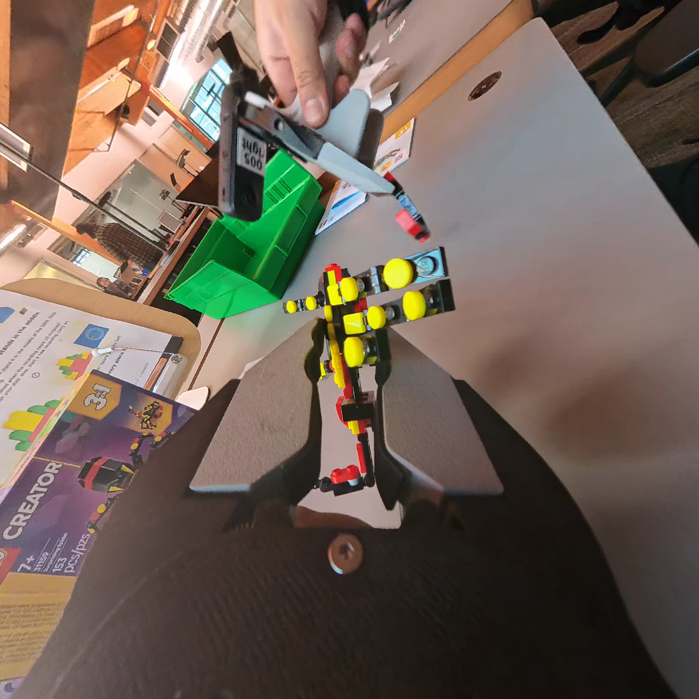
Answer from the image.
Relative to the camera, pixel (28, 41) sits at a depth of 320cm.
Relative to the camera, pixel (38, 421) sits at a depth of 30cm.
Relative to the camera, pixel (38, 163) sits at a depth of 429cm.
Relative to the camera, pixel (650, 346) sits at a depth of 12cm.
Relative to the camera, pixel (692, 122) sits at a depth of 84cm.
